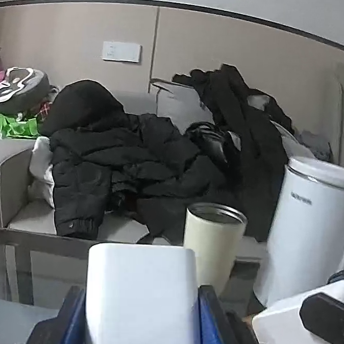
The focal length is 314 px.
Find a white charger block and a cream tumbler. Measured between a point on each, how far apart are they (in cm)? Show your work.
White charger block: pixel (142, 300), depth ≈ 10.3 cm
Cream tumbler: pixel (213, 242), depth ≈ 39.8 cm
Difference in the image plane ≈ 9.3 cm
Depth difference = 39.8 - 10.3 = 29.5 cm
Total distance = √(difference in the image plane² + depth difference²) = √(9.3² + 29.5²) = 30.9 cm
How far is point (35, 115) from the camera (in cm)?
118.1
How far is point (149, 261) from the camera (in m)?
0.11
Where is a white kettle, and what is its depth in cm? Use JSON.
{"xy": [322, 230], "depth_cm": 36.4}
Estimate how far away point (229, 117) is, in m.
0.91
